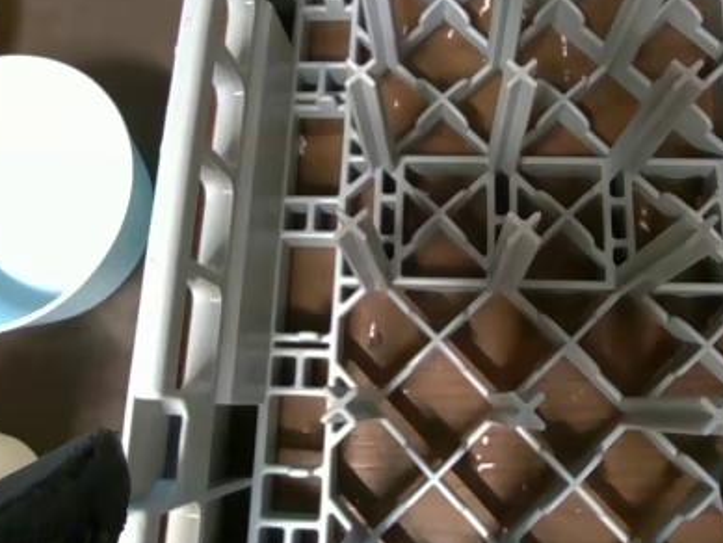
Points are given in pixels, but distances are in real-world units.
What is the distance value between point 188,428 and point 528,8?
0.778ft

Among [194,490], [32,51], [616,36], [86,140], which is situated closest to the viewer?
[194,490]

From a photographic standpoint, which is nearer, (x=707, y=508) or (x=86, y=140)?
(x=707, y=508)

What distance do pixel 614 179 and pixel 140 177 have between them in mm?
203

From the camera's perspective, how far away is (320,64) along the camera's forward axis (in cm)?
28.3

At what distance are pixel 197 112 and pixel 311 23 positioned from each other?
0.420 ft

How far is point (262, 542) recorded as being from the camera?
0.243 metres

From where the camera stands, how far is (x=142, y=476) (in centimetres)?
17.8

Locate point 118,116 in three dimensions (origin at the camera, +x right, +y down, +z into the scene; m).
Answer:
(-0.097, -0.063, 0.251)

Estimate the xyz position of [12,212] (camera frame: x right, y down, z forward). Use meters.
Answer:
(-0.166, -0.028, 0.301)

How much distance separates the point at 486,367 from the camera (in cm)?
26.0

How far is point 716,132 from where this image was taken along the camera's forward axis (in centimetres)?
25.9

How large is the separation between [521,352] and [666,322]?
61 millimetres

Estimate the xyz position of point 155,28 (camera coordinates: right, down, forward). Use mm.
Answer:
(-106, -125, 318)

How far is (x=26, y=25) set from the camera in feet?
1.077

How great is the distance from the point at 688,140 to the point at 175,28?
0.257 metres

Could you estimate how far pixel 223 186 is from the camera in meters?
0.221

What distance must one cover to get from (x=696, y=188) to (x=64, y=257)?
0.955 ft

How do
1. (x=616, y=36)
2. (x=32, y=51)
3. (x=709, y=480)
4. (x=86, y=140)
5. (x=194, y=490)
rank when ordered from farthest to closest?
(x=32, y=51)
(x=86, y=140)
(x=616, y=36)
(x=709, y=480)
(x=194, y=490)

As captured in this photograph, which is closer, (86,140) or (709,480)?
(709,480)

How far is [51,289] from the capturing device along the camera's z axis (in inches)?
11.47

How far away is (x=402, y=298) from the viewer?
0.258m

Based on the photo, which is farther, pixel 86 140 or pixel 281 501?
pixel 86 140
